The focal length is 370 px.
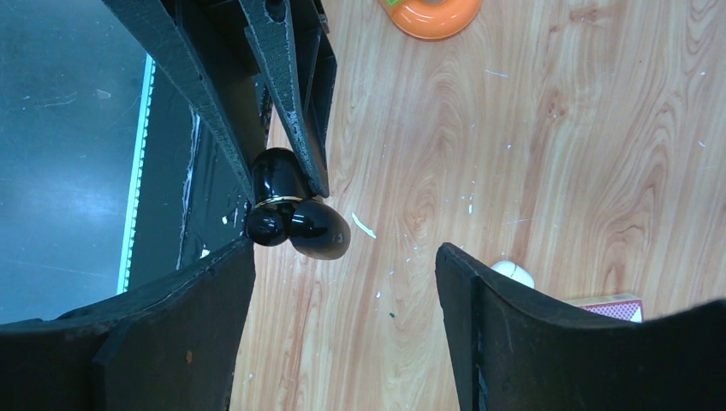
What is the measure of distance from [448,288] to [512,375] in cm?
5.1

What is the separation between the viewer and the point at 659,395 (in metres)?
0.042

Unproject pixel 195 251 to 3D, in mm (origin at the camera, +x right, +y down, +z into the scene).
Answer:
(-172, 50, 385)

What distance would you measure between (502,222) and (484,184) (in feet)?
0.134

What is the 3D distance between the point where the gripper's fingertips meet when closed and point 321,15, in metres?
0.119

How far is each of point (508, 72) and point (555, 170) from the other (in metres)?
0.104

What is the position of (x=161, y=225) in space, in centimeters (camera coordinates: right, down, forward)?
(-20.8, 2.3, 38.4)

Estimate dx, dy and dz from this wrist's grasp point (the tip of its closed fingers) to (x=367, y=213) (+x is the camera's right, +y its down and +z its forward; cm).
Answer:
(1.4, -0.8, 21.9)

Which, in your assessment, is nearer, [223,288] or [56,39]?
[223,288]

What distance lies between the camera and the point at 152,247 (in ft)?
1.267

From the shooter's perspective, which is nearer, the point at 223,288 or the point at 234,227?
the point at 223,288

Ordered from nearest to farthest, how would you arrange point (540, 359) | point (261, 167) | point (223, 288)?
point (540, 359) < point (223, 288) < point (261, 167)

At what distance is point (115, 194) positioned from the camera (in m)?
0.386

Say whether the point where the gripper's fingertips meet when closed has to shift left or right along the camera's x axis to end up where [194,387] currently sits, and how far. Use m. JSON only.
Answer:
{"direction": "left", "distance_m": 0.036}

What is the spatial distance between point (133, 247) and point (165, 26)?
12.82 inches

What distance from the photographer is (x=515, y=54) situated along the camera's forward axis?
34.7cm

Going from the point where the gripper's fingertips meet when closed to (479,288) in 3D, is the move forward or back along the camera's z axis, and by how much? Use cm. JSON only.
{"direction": "back", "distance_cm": 5.6}

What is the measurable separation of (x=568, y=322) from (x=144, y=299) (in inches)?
3.56

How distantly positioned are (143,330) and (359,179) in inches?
11.86

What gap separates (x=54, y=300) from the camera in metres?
0.401

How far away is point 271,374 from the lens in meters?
0.388

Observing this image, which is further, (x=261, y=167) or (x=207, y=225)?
(x=207, y=225)

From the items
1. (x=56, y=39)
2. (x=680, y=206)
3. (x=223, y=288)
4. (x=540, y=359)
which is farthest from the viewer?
(x=56, y=39)

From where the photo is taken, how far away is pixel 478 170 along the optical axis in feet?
1.170

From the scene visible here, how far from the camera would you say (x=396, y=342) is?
0.374m

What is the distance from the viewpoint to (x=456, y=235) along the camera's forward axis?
14.27 inches

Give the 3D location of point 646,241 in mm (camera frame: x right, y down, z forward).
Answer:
(275, 37, 348)
